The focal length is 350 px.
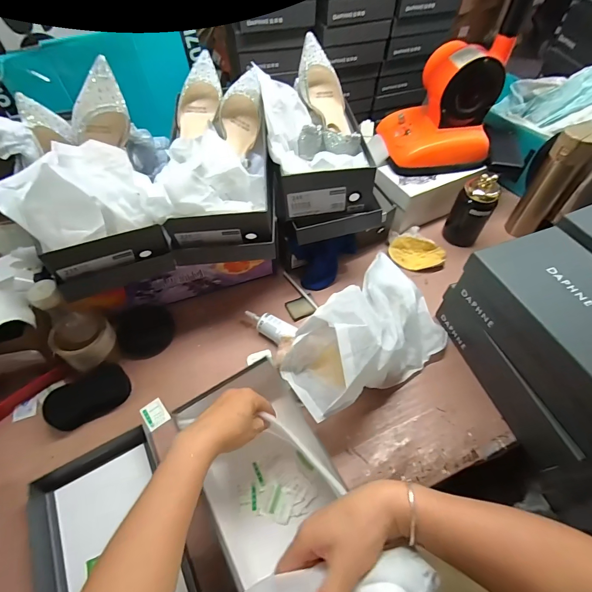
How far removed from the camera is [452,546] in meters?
0.300

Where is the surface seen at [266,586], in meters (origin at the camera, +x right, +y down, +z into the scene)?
(-0.028, 0.272, 0.323)

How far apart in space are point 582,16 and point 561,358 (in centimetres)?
100.7

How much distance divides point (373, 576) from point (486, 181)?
26.79 inches

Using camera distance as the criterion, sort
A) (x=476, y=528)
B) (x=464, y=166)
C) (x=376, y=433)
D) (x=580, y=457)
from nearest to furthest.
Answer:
(x=476, y=528) < (x=580, y=457) < (x=376, y=433) < (x=464, y=166)

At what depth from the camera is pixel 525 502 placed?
24.43 inches

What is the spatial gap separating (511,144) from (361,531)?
2.838 feet

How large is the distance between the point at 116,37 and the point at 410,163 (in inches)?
23.46

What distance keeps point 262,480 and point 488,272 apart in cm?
44.8

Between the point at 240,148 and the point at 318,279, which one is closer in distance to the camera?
the point at 240,148

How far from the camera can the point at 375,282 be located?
2.103 ft

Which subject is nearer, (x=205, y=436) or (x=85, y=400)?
(x=205, y=436)

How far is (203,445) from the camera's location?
360mm

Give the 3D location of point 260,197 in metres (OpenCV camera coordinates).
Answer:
(-0.057, -0.156, 0.546)

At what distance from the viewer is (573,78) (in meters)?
0.768

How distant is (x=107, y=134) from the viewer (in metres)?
0.550

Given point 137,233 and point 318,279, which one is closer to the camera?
point 137,233

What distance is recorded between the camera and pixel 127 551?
274 millimetres

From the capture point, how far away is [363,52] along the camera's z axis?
0.894m

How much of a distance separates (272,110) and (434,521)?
0.582m

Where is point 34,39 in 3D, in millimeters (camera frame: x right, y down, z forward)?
(-423, -416, 560)

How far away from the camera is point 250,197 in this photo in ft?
1.798

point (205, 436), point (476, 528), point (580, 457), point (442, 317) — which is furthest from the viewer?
point (442, 317)
